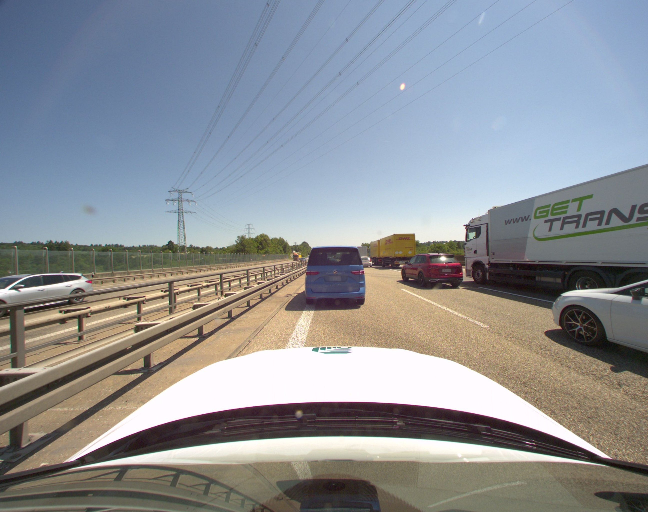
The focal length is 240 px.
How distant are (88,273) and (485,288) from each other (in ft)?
61.6

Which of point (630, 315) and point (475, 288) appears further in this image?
point (475, 288)

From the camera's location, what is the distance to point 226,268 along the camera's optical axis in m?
56.1

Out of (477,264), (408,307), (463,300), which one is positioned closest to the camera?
(408,307)

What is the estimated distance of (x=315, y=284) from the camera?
23.5 feet

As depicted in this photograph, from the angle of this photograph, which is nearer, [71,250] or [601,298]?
[601,298]

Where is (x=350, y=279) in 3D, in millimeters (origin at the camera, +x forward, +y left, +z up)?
(7230, -667, -727)

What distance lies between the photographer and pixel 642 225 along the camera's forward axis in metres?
6.02

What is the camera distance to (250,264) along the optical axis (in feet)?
231

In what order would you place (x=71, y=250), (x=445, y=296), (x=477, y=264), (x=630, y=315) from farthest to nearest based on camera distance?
(x=71, y=250)
(x=477, y=264)
(x=445, y=296)
(x=630, y=315)

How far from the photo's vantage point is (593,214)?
711cm

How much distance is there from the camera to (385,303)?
310 inches

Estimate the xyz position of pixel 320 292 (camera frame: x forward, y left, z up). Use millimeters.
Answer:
(7164, 235, -1091)

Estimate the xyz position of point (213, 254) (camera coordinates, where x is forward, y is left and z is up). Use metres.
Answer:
(50.65, 24.07, 0.07)

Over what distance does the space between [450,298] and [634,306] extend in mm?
5190

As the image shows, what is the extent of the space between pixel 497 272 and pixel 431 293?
4.19 m

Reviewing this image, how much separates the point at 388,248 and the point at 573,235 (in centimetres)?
2335

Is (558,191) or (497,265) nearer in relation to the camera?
(558,191)

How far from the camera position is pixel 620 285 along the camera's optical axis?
3.62 m

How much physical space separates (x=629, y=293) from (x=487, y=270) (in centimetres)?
905

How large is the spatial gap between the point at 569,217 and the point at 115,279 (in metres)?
20.0

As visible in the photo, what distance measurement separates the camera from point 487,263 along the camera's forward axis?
39.2ft

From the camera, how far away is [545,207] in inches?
342
